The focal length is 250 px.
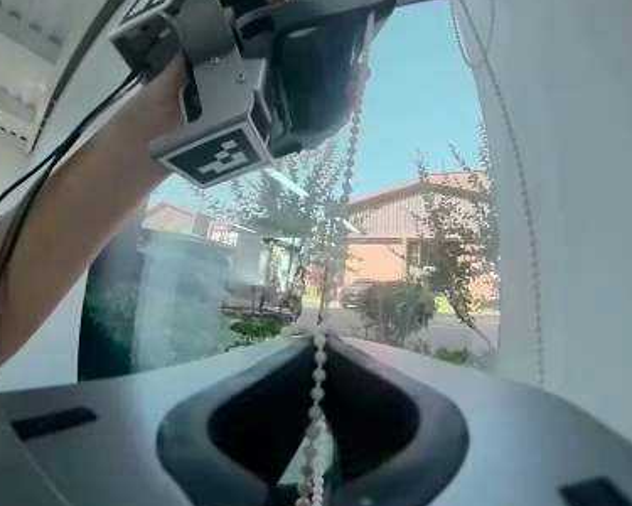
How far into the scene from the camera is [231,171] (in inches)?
5.77

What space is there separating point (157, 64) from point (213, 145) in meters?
0.098

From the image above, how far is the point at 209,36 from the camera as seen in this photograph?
0.098 m

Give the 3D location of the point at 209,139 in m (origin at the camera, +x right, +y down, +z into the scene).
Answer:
(-0.054, -0.055, 0.114)

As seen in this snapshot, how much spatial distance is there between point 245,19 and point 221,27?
0.060ft

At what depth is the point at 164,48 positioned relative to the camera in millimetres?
126

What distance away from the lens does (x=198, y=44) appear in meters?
0.099

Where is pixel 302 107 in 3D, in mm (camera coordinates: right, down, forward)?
(-9, -90, 142)

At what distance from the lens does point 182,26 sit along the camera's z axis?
0.307 feet

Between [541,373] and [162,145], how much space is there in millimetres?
597

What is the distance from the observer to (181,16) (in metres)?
0.091

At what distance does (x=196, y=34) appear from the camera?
9.6 cm

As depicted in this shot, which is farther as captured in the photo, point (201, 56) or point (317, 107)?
point (317, 107)

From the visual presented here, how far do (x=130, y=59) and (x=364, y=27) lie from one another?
0.171 meters

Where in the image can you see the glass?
[359,265]

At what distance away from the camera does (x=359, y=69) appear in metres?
0.136
